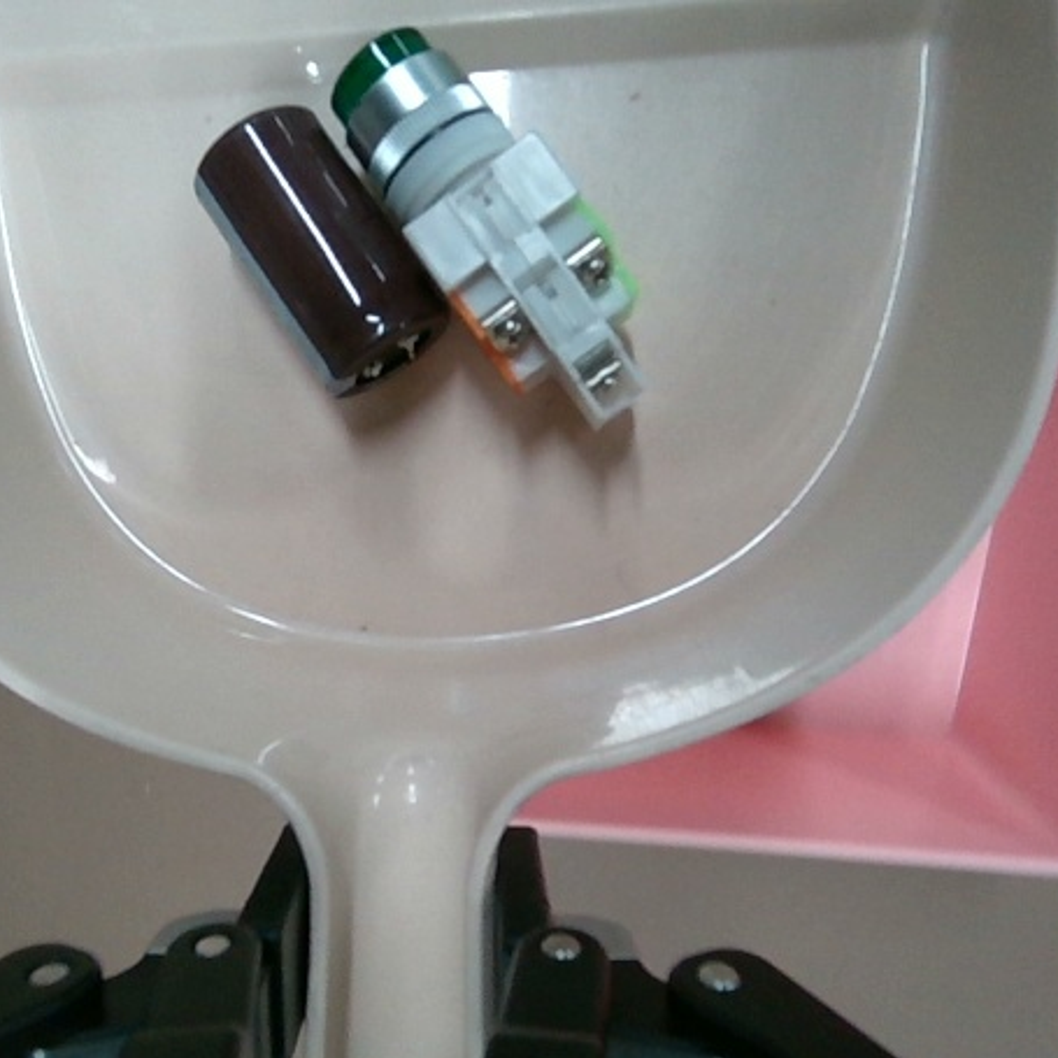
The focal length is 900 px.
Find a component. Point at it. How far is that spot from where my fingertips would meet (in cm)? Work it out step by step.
Where the fingertips would meet: at (406, 908), depth ≈ 16.4 cm
Component: at (498, 222), depth ≈ 18.3 cm
Forward = object depth - fingertip depth = 18.3 - 16.4 = 1.9 cm
Right of the fingertips ≈ 1.8 cm
Down from the fingertips ≈ -13.3 cm
Distance = √(forward² + right² + down²) = √(1.9² + 1.8² + (-13.3)²) = 13.6 cm
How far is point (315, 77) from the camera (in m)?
0.202
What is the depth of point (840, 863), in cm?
45.0
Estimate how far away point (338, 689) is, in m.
0.187
